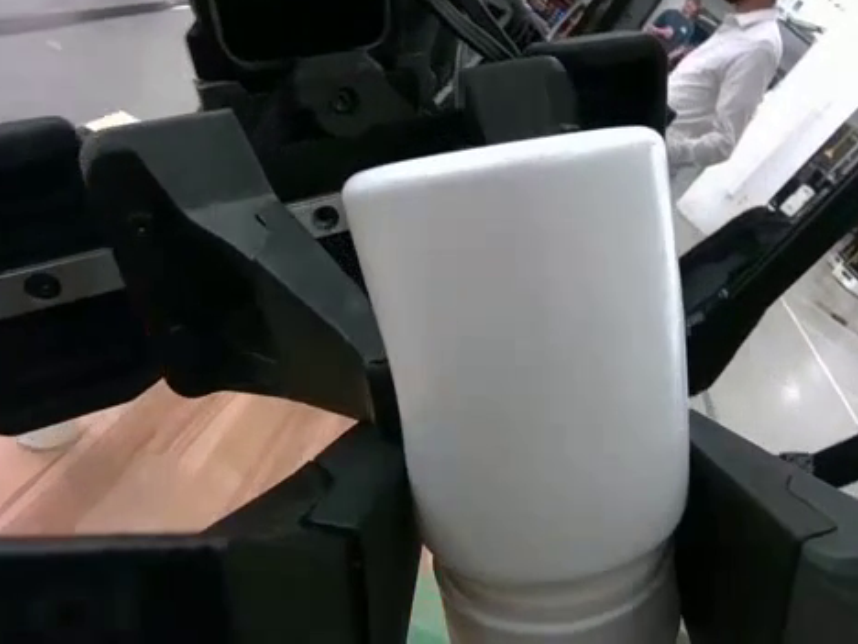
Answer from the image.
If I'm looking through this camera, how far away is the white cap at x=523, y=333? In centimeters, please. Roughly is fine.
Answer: ~7 cm
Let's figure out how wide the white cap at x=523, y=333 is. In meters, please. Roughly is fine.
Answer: ~0.04 m
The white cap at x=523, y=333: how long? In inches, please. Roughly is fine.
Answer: ~2 in
